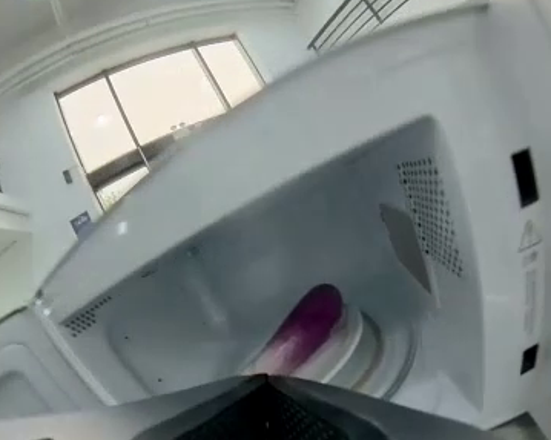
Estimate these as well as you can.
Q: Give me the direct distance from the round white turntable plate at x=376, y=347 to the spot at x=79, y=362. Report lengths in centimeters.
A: 27.6 centimeters
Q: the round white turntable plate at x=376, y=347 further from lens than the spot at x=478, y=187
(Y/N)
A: Y
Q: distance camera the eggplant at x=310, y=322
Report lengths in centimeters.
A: 21.5 centimeters
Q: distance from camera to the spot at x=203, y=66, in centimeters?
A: 376.3 centimeters
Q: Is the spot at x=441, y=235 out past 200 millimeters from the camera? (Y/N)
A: N
